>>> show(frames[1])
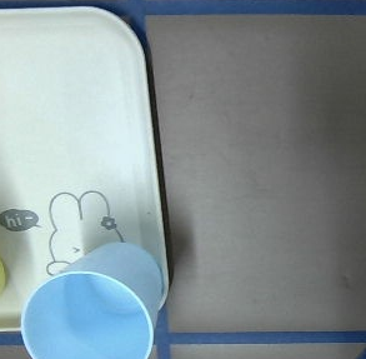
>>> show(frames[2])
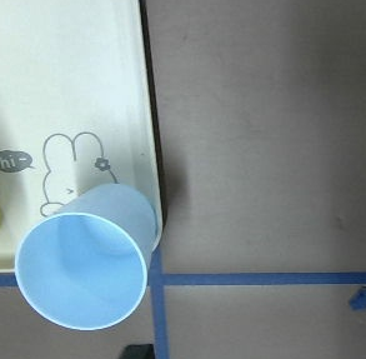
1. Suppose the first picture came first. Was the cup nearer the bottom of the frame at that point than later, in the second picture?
yes
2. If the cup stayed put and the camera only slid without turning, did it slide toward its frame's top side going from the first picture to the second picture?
no
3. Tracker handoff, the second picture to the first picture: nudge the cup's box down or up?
down
